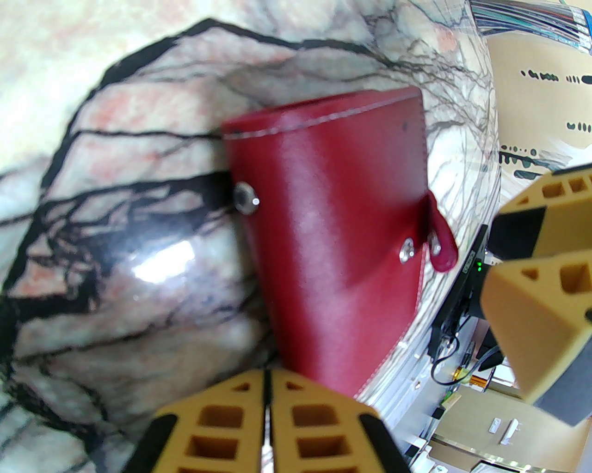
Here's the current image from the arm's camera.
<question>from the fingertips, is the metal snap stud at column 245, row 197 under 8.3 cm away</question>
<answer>Yes</answer>
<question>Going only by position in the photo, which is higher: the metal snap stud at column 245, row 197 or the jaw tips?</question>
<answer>The metal snap stud at column 245, row 197</answer>
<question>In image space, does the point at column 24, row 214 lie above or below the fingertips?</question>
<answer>Above</answer>
